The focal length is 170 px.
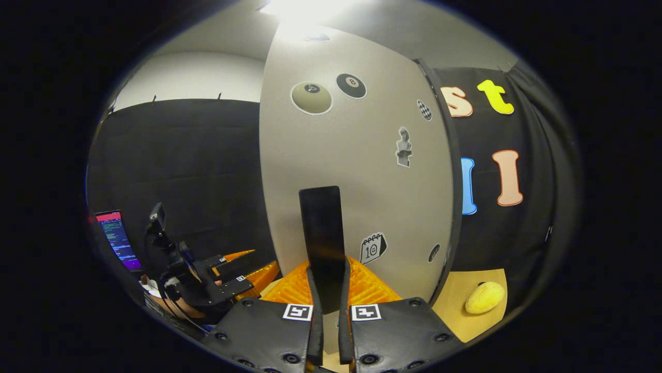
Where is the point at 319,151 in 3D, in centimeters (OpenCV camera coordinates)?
(-1.2, -4.1, 14.5)

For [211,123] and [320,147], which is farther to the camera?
[211,123]

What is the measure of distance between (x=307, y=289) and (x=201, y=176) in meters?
1.352

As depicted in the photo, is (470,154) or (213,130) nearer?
(470,154)

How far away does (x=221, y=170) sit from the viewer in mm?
1091

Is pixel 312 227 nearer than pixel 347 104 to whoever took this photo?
Yes

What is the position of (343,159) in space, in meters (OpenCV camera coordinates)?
(0.011, -0.034, 0.156)

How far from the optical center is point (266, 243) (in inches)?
39.57

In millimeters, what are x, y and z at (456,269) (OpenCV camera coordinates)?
(657, 471, 591)

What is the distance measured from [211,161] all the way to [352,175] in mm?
1381

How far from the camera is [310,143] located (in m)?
0.140

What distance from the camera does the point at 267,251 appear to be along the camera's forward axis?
3.312ft

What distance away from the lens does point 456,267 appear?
0.591 m

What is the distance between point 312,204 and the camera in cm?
11.2

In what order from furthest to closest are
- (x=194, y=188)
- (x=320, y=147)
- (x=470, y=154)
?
(x=194, y=188) → (x=470, y=154) → (x=320, y=147)

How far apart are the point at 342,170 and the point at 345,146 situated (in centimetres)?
2.8

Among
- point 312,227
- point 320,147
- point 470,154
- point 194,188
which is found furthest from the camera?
point 194,188

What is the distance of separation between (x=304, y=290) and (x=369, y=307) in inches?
1.64

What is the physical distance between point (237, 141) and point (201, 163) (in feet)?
1.241

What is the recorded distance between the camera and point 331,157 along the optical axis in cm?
15.1

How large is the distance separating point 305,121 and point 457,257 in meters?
0.928

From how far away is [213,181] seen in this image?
41.75 inches

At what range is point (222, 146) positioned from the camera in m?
1.033
